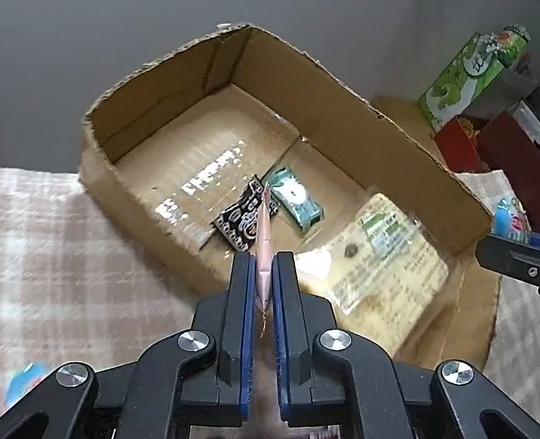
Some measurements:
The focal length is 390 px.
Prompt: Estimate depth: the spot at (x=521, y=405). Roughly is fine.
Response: Approximately 27 centimeters

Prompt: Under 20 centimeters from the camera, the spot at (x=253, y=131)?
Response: Nope

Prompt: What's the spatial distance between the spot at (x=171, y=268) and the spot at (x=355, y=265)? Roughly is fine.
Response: Approximately 11 centimeters

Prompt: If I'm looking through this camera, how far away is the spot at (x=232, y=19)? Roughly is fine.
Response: Approximately 57 centimeters

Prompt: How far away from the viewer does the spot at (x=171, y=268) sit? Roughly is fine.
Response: Approximately 22 centimeters

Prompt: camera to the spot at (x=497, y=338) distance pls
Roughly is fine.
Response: Approximately 30 centimeters

